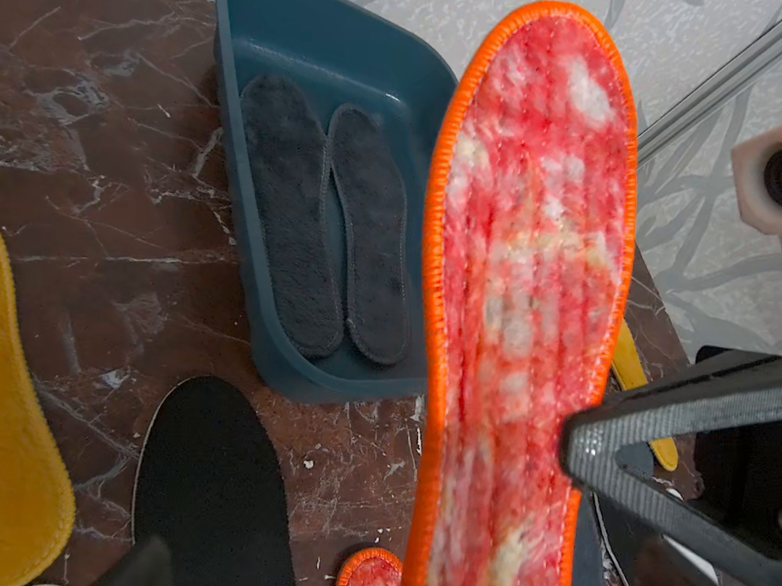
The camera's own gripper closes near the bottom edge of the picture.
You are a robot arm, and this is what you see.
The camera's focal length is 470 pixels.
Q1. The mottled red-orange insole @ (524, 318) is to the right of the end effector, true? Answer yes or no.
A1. yes

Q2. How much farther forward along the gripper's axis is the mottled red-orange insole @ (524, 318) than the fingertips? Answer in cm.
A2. 5.7 centimetres

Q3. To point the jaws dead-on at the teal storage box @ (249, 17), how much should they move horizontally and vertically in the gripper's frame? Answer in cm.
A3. left 13.7 centimetres; up 11.0 centimetres

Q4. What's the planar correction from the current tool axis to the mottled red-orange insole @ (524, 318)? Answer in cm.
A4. right 3.4 centimetres; up 2.2 centimetres

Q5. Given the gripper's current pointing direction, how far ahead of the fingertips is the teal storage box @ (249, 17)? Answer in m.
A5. 0.402 metres

